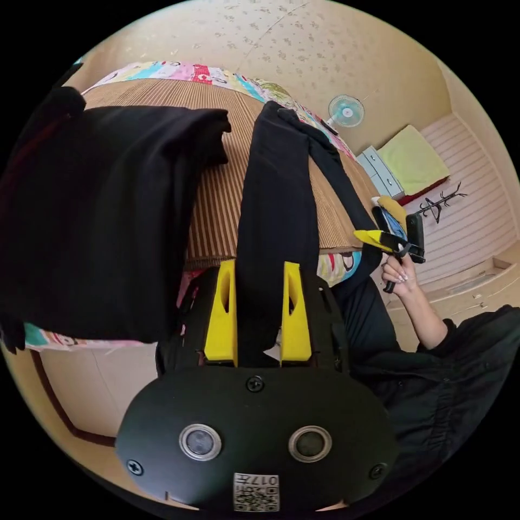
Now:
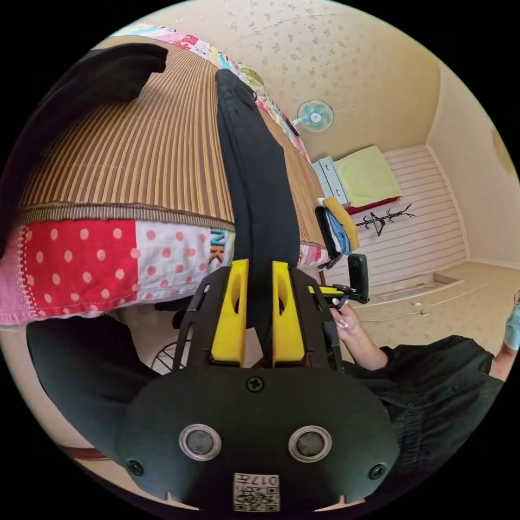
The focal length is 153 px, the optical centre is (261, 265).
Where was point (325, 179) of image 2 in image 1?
[374, 170]
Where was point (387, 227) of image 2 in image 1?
[443, 212]
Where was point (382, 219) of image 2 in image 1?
[437, 204]
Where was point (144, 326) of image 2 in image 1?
hidden
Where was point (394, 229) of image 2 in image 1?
[450, 213]
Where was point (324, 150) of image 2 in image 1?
[365, 141]
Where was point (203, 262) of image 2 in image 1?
hidden
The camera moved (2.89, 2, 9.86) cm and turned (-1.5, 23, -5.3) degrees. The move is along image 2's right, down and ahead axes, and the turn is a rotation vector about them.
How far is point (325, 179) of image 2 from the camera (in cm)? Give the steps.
In image 1: (374, 170)
Lens distortion: too large to triangulate
Depth ≈ 186.5 cm
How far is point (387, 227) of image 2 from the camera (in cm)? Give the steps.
In image 1: (443, 212)
Lens distortion: too large to triangulate
Depth ≈ 184.7 cm
